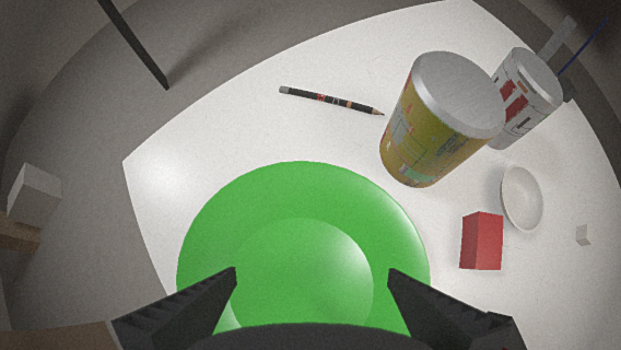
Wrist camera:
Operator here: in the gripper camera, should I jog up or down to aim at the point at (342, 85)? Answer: Up
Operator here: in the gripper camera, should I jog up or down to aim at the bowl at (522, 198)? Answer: Up
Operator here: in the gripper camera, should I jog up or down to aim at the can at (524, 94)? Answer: Up
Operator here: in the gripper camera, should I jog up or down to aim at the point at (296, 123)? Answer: Up
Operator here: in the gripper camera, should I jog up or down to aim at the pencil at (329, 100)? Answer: Up
